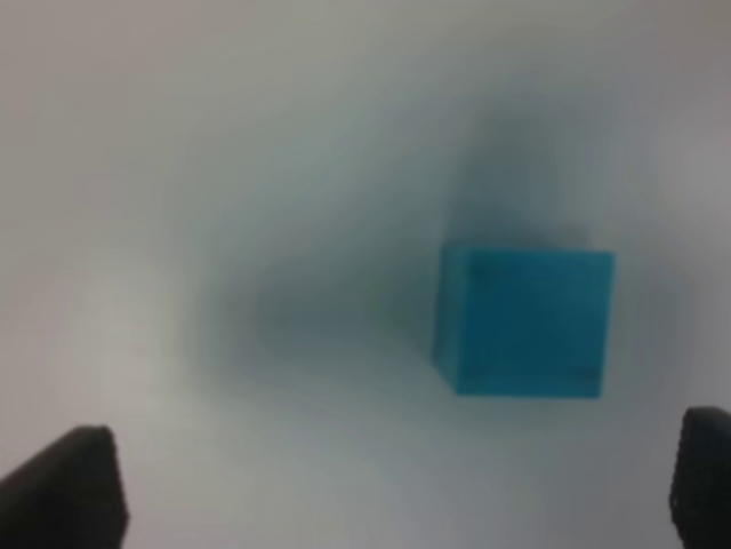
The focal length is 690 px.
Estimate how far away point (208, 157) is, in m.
0.212
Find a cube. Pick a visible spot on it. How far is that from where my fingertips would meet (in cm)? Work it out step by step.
Where the fingertips would meet: pixel (382, 448), depth: about 12.0 cm
Cube: pixel (525, 321), depth: about 18.4 cm
Ahead = object depth - fingertip depth = 18.4 - 12.0 = 6.4 cm
Right of the fingertips: about 3.9 cm
Down from the fingertips: about -1.8 cm
Total distance = sqrt(ahead^2 + right^2 + down^2) = sqrt(6.4^2 + 3.9^2 + (-1.8)^2) = 7.7 cm
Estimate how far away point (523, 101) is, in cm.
21.8
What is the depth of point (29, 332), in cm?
21.1
